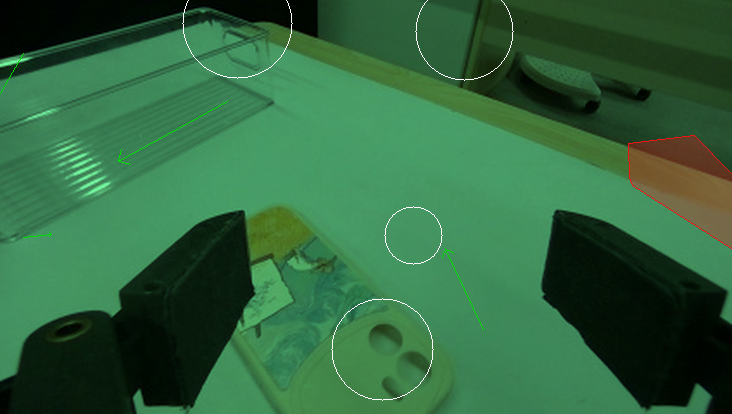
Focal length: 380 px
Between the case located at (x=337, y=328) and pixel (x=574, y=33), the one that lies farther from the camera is pixel (x=574, y=33).
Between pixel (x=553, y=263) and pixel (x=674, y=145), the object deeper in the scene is pixel (x=674, y=145).
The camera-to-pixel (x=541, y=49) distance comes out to 127.7 cm.
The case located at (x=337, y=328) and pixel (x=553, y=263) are 14.1 cm apart.
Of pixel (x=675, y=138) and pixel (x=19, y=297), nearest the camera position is pixel (x=19, y=297).
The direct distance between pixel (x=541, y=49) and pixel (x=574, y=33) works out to 10.9 cm.
